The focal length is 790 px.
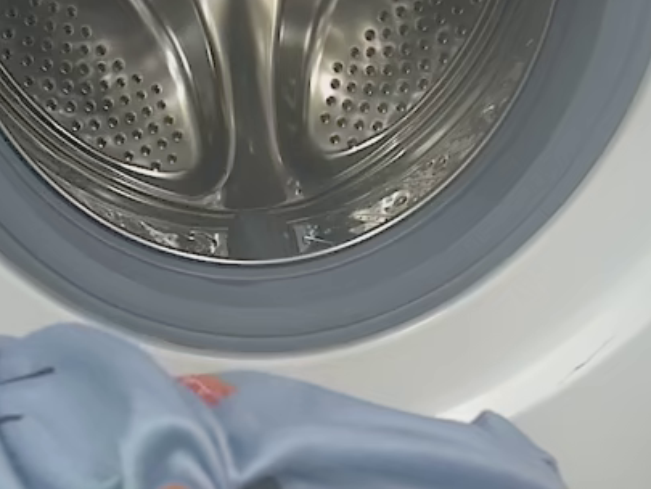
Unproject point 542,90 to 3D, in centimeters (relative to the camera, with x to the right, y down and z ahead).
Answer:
(10.1, -7.0, 39.5)

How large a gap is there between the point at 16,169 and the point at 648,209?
30.6 cm

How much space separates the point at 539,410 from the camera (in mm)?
429

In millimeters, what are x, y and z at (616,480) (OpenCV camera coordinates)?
(171, 139, 468)

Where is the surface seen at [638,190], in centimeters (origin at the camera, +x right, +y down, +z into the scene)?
(14.8, -2.4, 39.7)

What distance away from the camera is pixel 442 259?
39.8 cm

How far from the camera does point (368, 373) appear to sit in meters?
0.42

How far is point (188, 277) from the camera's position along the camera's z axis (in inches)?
16.09

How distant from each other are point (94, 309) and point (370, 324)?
0.14 metres

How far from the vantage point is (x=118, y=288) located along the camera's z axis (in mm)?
385

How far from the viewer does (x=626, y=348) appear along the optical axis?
41.9cm

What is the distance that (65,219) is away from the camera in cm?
39.0

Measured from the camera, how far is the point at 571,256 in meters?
0.41

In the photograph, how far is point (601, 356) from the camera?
1.378ft
